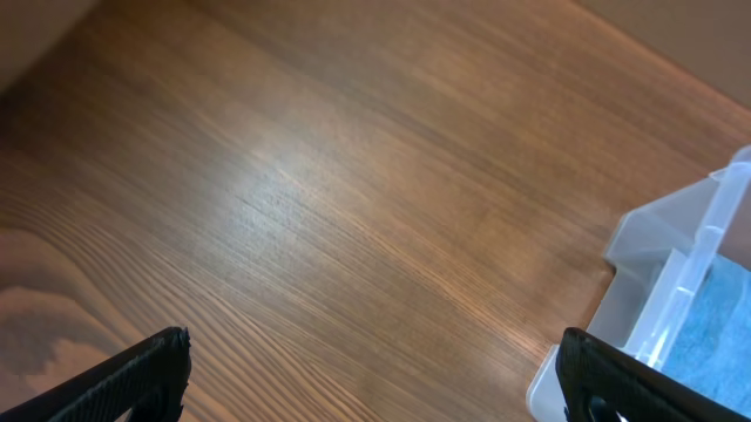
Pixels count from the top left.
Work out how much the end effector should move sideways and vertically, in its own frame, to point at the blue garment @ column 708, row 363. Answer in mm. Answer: 264 mm right / 168 mm down
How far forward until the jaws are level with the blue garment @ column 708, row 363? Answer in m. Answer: approx. 0.145 m
